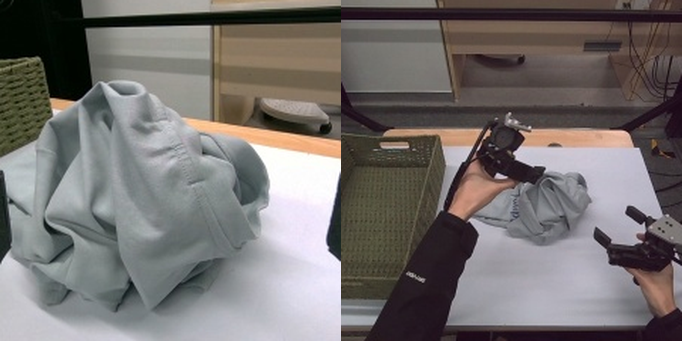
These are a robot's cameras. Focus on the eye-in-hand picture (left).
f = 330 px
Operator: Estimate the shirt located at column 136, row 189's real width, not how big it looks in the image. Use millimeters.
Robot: 171 millimeters, roughly.
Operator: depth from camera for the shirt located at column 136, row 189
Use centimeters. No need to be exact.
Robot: Estimated at 19 centimeters.
